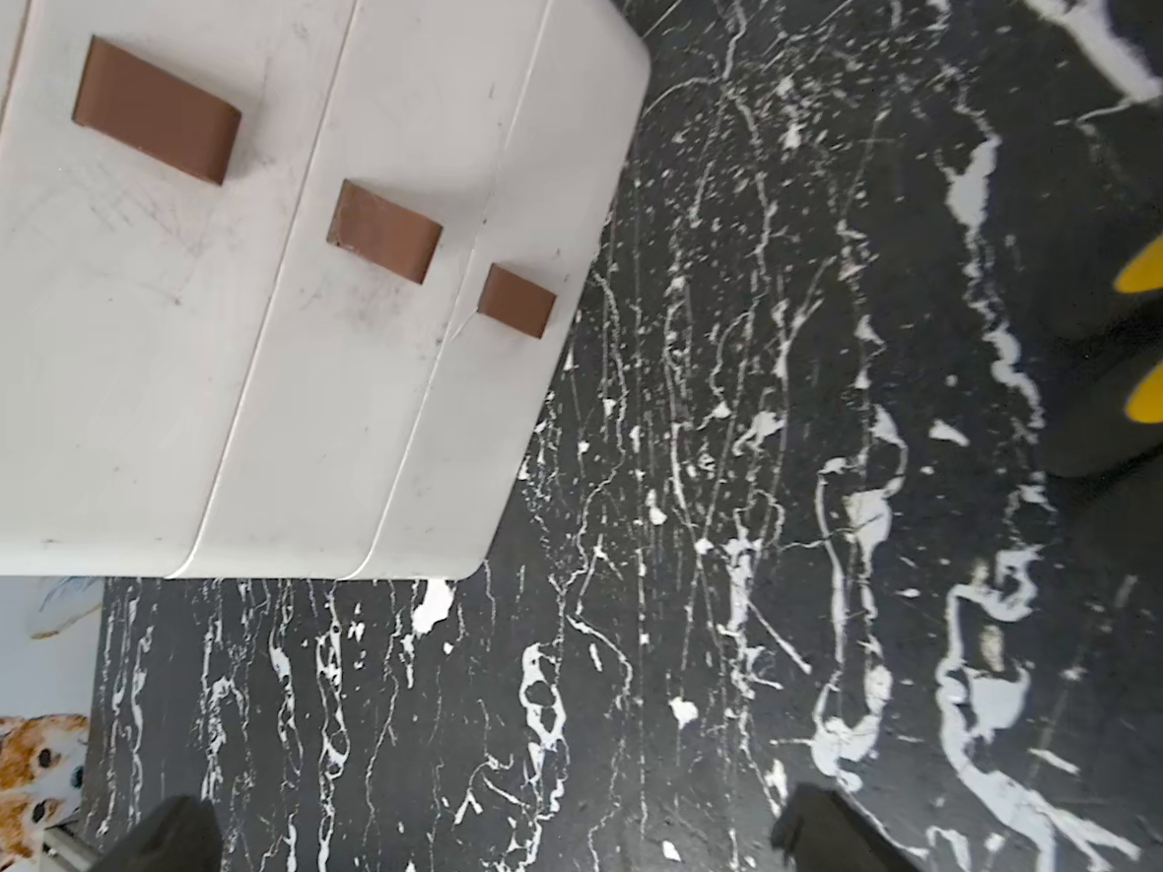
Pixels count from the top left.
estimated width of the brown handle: 2.1 cm
